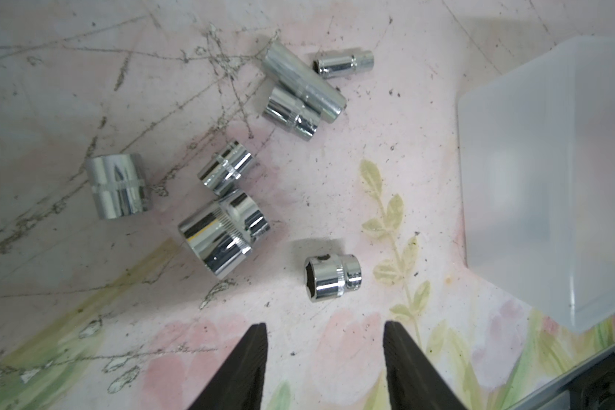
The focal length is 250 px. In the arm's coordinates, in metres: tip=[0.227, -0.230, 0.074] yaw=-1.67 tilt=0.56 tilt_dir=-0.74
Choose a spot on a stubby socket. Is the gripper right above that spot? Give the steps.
Stubby socket: pixel (333, 277)
Spot straight below the gripper: (290, 282)
Error right in the picture ≈ 0.018 m
Error up in the picture ≈ 0.008 m
Picture right, in the arm's axes = (cos(yaw), sin(yaw)) = (cos(-1.67), sin(-1.67)) = (-0.099, -0.995)
Picture up, in the arm's axes = (-sin(yaw), cos(yaw)) = (0.995, -0.099)
Move = error right × picture right + error up × picture up = 0.018 × (-0.099, -0.995) + 0.008 × (0.995, -0.099) = (0.006, -0.019) m
New position = tip + move = (0.227, -0.230) + (0.006, -0.019) = (0.233, -0.249) m
Distance to move = √(0.006² + (-0.019)²) = 0.01992 m
Lined up (within 0.02 m)? 0.01992 < 0.02, so yes
